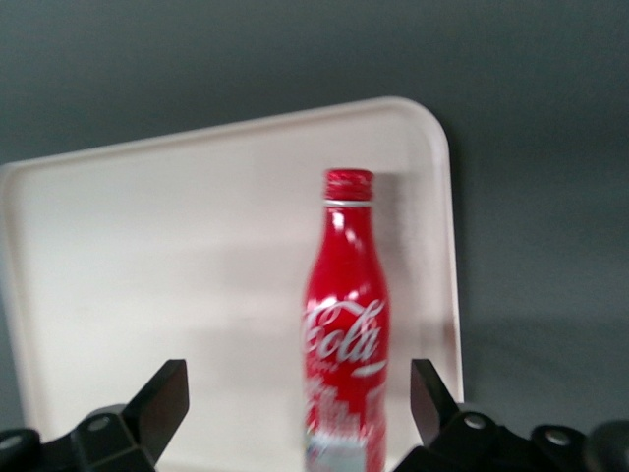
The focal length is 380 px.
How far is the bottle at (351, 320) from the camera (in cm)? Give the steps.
Real size: about 5.2 cm
Endpoints: (302, 320), (388, 320)
Apparent size = 388 - 302 = 86 px
Distance = focal length * real size / apparent size = 380 * 5.2 / 86 = 23.0 cm
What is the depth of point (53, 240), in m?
0.34
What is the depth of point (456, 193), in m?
0.24
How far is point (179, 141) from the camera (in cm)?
29.4
